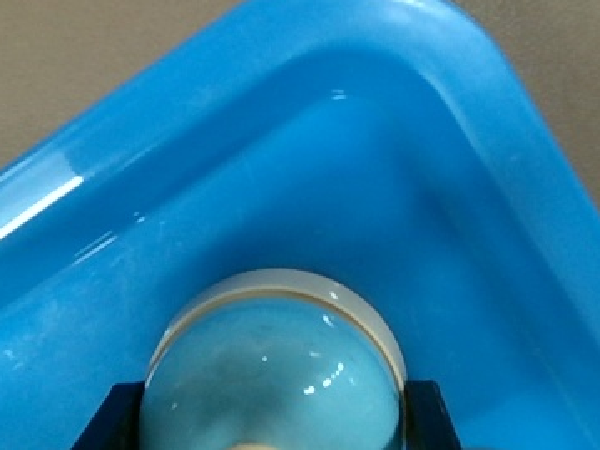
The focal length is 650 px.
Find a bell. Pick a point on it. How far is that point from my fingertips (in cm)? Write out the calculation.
Where the fingertips would meet: at (273, 409), depth ≈ 16.4 cm
Bell: at (271, 422), depth ≈ 12.5 cm
Ahead = object depth - fingertip depth = 12.5 - 16.4 = -3.9 cm
Right of the fingertips ≈ 0.2 cm
Down from the fingertips ≈ -1.2 cm
Straight-line distance = √(ahead² + right² + down²) = √((-3.9)² + 0.2² + (-1.2)²) = 4.1 cm
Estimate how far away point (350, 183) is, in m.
0.154
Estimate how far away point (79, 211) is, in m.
0.134
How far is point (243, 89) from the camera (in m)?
0.123
